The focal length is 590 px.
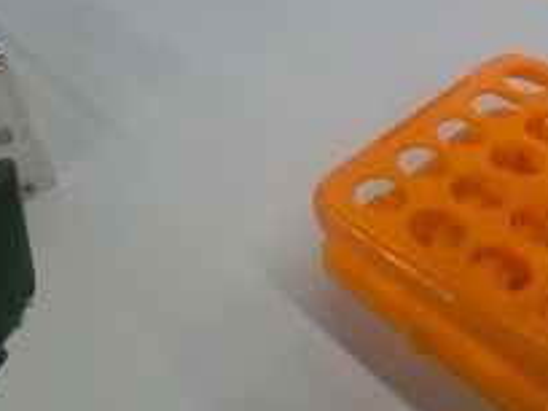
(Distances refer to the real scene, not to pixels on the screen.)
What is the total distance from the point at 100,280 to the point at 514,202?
16.0 centimetres

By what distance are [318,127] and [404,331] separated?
136mm

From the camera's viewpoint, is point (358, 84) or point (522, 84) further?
point (358, 84)

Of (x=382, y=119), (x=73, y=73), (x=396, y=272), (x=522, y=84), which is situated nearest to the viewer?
(x=396, y=272)

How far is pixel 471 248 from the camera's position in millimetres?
175

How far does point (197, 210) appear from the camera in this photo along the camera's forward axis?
0.867 ft

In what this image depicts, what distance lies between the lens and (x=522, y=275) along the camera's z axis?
0.171 m

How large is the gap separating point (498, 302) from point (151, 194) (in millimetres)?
166

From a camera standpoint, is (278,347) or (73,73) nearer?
(278,347)

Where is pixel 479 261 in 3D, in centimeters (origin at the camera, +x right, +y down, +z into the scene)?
(6.1, 1.7, 17.4)

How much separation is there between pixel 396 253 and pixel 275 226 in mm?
84

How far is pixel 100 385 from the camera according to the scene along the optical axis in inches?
8.14

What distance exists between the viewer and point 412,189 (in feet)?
0.638

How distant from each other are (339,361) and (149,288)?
0.266ft

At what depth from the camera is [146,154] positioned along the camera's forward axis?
29.5 cm

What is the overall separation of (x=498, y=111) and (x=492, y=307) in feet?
0.398

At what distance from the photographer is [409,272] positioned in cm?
17.5

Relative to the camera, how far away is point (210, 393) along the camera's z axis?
0.660 ft

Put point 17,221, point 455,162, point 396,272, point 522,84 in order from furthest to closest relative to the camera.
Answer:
point 522,84 → point 455,162 → point 396,272 → point 17,221

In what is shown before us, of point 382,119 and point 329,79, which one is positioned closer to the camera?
point 382,119

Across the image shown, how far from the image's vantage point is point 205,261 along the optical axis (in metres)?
0.243

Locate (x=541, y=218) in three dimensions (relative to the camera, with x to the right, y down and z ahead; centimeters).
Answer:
(8.4, 0.4, 18.3)

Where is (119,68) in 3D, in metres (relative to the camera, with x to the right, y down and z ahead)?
(-0.094, -0.084, 0.354)
